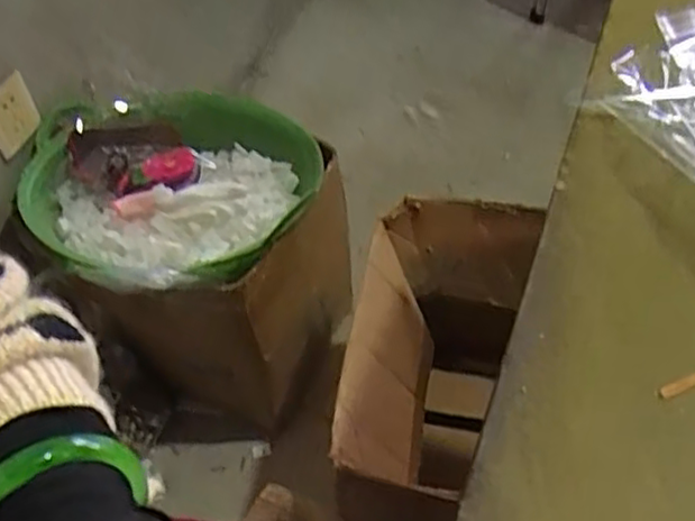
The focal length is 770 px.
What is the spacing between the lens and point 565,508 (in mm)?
298

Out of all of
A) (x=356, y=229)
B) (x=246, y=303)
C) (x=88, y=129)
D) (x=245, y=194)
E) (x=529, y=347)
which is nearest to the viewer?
(x=529, y=347)

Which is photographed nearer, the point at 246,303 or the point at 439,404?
the point at 246,303

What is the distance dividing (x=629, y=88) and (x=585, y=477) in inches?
9.69

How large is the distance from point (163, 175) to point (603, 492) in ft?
2.773

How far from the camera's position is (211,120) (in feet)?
3.769

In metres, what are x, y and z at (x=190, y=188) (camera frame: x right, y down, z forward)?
(-0.211, -0.097, 1.030)

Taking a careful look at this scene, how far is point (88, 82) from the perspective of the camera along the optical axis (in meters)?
1.124

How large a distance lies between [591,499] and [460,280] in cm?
74.2

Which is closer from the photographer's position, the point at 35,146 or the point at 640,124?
the point at 640,124

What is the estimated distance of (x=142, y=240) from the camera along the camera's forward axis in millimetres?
974

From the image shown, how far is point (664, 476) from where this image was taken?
0.305m

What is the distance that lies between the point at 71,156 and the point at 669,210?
872mm

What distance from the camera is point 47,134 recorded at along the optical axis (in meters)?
1.066

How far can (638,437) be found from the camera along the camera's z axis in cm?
31.8

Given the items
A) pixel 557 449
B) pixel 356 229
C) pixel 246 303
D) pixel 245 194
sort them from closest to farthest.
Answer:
1. pixel 557 449
2. pixel 246 303
3. pixel 245 194
4. pixel 356 229

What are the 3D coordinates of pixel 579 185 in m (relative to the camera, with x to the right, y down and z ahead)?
(0.125, -0.040, 0.419)

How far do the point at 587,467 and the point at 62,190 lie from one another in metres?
0.909

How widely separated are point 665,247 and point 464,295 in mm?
670

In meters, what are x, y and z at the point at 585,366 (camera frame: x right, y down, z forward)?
(0.103, 0.046, 0.338)

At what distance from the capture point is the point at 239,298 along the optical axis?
91.1cm

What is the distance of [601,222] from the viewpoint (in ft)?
1.303

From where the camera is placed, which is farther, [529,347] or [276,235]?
[276,235]
